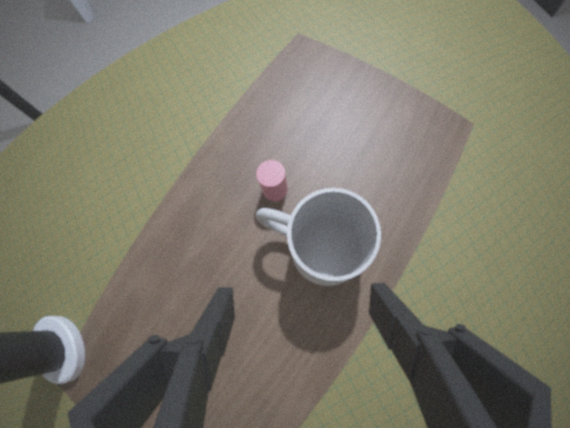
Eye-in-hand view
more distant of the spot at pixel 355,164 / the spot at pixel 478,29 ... the spot at pixel 478,29
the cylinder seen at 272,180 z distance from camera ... 13 in
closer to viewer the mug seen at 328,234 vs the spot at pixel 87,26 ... the mug seen at 328,234
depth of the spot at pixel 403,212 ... 14 in
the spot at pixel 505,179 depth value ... 14 in
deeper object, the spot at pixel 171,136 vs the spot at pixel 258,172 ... the spot at pixel 171,136
